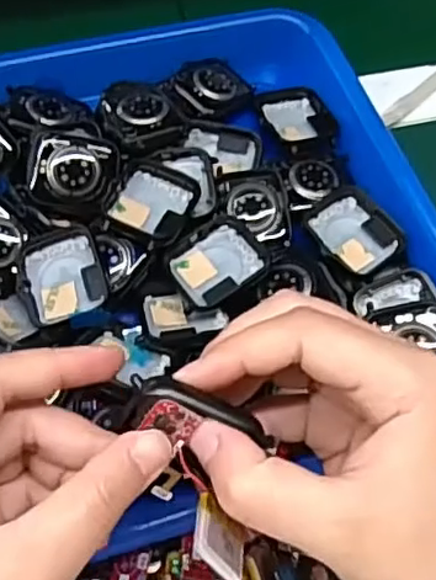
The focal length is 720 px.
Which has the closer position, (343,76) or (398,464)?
(398,464)

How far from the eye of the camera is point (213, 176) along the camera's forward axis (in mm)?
336

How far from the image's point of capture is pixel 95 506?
20.2cm

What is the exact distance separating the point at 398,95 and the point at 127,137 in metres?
0.175

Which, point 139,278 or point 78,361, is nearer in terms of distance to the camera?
point 78,361

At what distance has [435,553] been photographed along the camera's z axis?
21.7 centimetres

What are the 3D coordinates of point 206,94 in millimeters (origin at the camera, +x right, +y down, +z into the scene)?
(-6, -102, 367)

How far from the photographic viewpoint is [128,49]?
37.5cm

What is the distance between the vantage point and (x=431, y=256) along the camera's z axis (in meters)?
0.331

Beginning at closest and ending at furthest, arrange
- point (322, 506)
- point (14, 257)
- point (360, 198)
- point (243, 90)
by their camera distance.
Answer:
point (322, 506), point (14, 257), point (360, 198), point (243, 90)

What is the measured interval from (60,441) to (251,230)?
0.466 feet

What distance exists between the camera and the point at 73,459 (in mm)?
225

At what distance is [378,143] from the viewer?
35.8cm

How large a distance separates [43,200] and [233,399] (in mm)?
134

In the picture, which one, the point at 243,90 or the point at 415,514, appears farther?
the point at 243,90

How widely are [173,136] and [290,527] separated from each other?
190 millimetres

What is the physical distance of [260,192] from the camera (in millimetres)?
337

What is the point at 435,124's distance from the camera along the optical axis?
415 mm

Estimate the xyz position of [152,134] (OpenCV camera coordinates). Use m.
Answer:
(-0.031, -0.073, 0.328)

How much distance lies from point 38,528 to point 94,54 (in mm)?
257

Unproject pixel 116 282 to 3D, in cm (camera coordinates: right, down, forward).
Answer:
(-4.5, -0.4, 31.1)

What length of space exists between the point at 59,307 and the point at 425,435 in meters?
0.162

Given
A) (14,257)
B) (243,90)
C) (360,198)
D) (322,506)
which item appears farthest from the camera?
(243,90)
